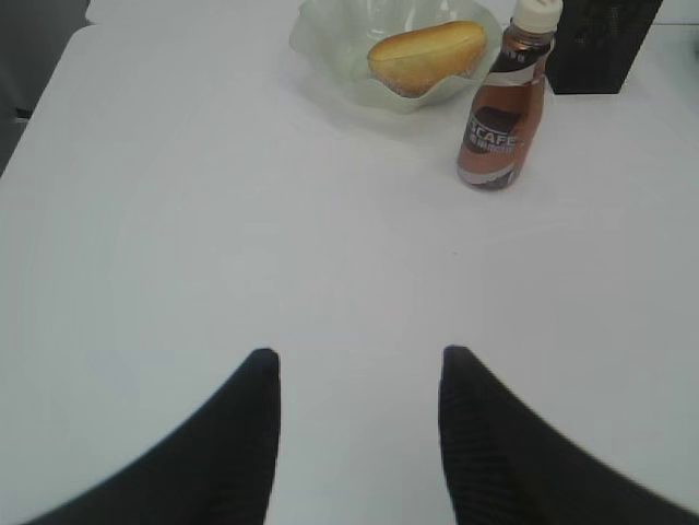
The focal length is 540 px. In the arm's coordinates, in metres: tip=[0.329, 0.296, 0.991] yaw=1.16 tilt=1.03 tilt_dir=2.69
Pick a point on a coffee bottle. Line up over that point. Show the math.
Coffee bottle: pixel (508, 103)
Where the gripper would land: below the image
Offset right in the image ~ 0.128 m
Offset up in the image ~ 0.297 m
Image right, in the arm's axes = (cos(yaw), sin(yaw)) = (cos(1.16), sin(1.16)) = (0.399, 0.917)
Image up, in the arm's axes = (-sin(yaw), cos(yaw)) = (-0.917, 0.399)
Move = offset right * image right + offset up * image up = 0.128 * (0.399, 0.917) + 0.297 * (-0.917, 0.399) = (-0.221, 0.236) m
Goal = tip + move = (0.329, 0.296) + (-0.221, 0.236) = (0.108, 0.532) m
Distance to move = sqrt((-0.221)**2 + 0.236**2) = 0.323 m
Already lined up (within 0.02 m)? 0.323 >= 0.02, so no
